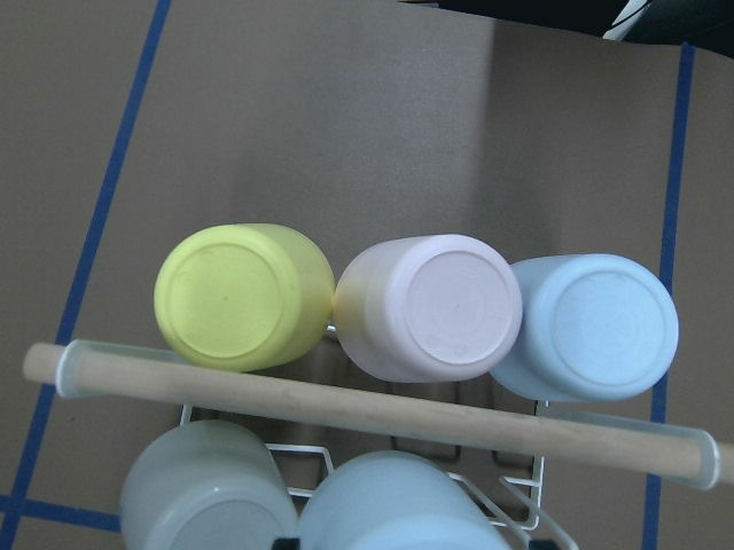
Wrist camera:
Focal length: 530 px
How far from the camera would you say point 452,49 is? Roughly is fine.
41 cm

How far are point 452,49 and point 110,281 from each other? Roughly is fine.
30 cm

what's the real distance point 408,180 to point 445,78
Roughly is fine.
9 cm

